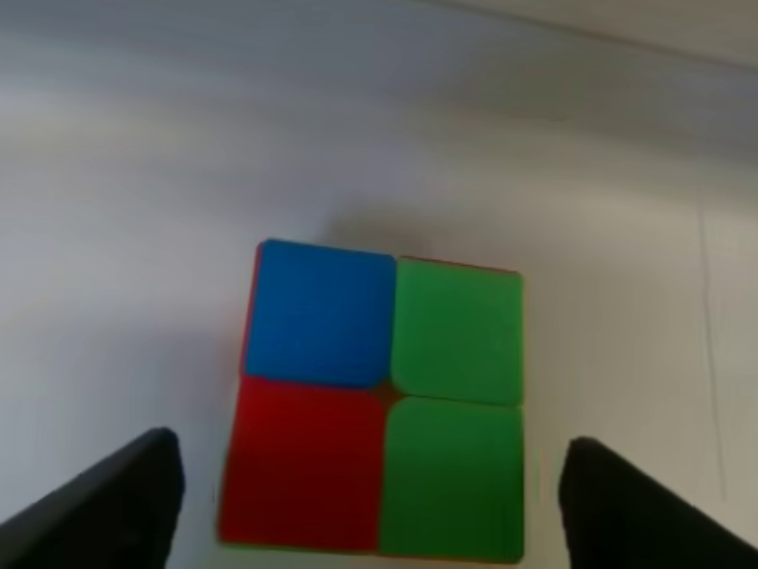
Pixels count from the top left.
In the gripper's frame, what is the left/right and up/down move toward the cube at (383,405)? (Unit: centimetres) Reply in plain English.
Slide 0 cm right and 1 cm up.

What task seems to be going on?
Grasping a puzzle cube

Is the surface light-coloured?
Yes, the surface is light-coloured.

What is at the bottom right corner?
It is a dark gripper finger.

